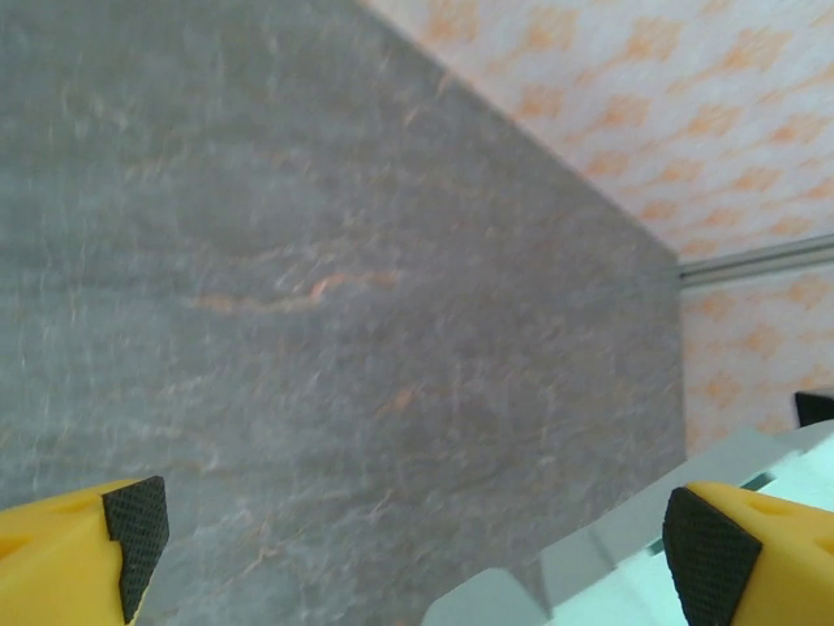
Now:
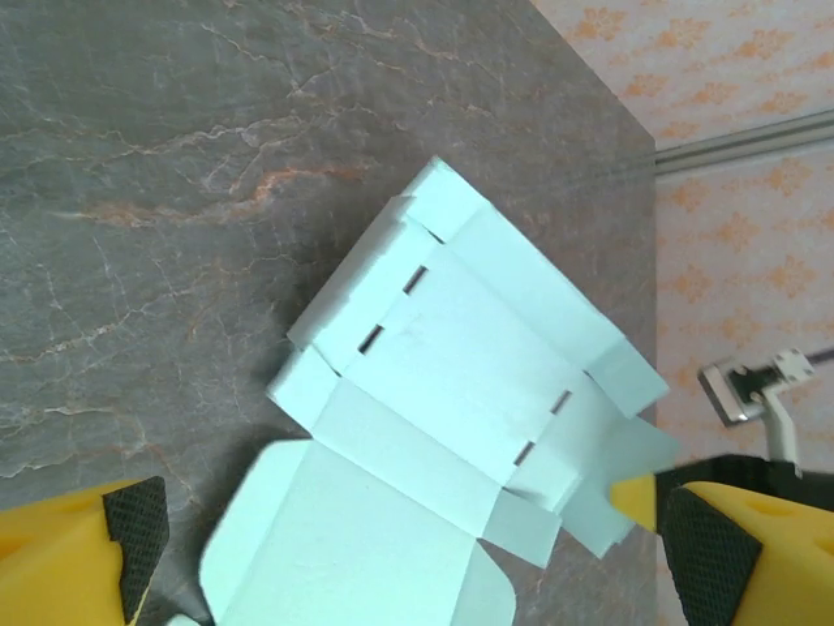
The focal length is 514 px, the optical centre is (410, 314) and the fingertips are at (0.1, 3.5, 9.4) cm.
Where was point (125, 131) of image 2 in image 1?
[229, 248]
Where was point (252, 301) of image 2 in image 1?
[302, 369]
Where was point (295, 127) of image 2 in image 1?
[345, 245]
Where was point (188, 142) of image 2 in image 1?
[269, 256]
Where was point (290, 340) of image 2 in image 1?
[328, 401]
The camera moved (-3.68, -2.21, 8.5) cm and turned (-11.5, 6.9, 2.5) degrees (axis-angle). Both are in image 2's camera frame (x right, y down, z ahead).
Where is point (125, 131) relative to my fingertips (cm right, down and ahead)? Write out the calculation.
Match in image 1: (229, 248)
Lens distortion: small, but the parallax is too slight for a reliable depth
Depth ~ 22.6 cm
Right of the camera ~ -12.7 cm
Down from the camera ~ -8.1 cm
Offset = (right, down, depth) - fingertips = (-12.7, -8.1, 22.6) - (0.1, 3.5, 9.4) = (-12.8, -11.6, 13.2) cm
Would the fingertips close on that exact spot? no
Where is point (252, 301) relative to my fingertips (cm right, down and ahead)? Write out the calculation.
Match in image 1: (302, 369)
Lens distortion: small
Without the rotation = (302, 369) rotated by (11.5, -6.9, -2.5) degrees = (236, 272)
Parallax in y = 272 - 301 = -29 px
Pixels from centre = 272 - 314 = -42 px
Depth = (focal length * move down - pixels from centre * move ahead) / parallax = (514 * (-2.21) - (-42) * 8.5) / (-29) = (-1135.94 - (-357)) / (-29) = -778.94 / (-29) = 26.9 cm
Right of the camera = (x - centre x) * depth / focal length = (252 - 410) * 26.9 / 514 = -8.3 cm
Down from the camera = (y - centre y) * depth / focal length = (301 - 314) * 26.9 / 514 = -0.7 cm
Offset = (right, down, depth) - fingertips = (-8.3, -0.7, 26.9) - (0.1, 3.5, 9.4) = (-8.4, -4.2, 17.5) cm
Would the fingertips close on that exact spot? no
